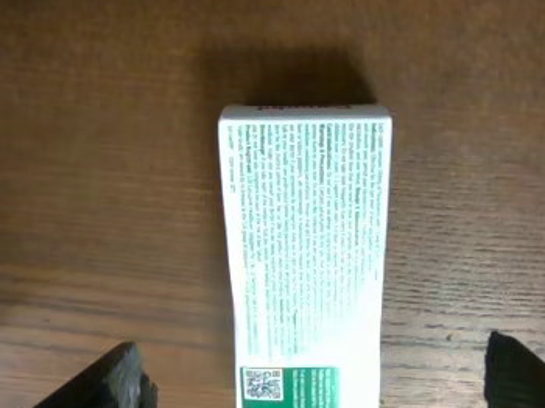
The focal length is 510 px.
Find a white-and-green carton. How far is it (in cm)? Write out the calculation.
Location: (304, 154)
Opposite edges: (231, 277), (382, 277)
Size in the image = 382 - 231 = 151 px
Real size: about 4.8 cm
Distance = focal length * real size / size in the image = 510 * 4.8 / 151 = 16.2 cm
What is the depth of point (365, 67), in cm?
16.9
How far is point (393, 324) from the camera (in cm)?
19.6
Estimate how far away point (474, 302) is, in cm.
19.3
